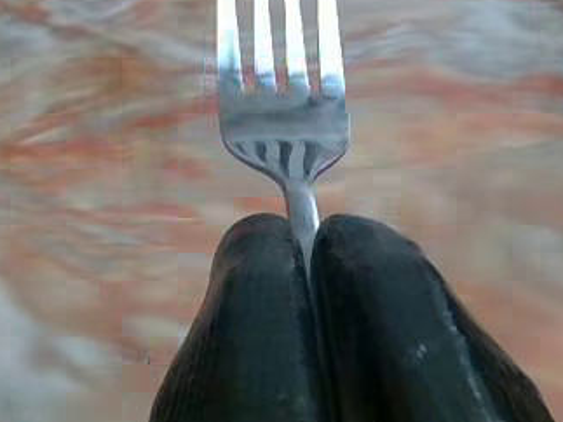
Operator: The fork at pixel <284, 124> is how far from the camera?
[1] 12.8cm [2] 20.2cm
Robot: 1
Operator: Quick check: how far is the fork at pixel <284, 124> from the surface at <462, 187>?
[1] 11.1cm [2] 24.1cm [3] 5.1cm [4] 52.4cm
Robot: 2
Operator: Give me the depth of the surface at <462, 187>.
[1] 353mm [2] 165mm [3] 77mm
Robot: 1
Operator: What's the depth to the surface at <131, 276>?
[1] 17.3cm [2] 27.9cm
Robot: 2
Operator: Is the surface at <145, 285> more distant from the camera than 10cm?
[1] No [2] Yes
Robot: 2
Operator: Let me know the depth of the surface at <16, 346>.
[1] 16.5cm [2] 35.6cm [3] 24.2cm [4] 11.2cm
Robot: 3
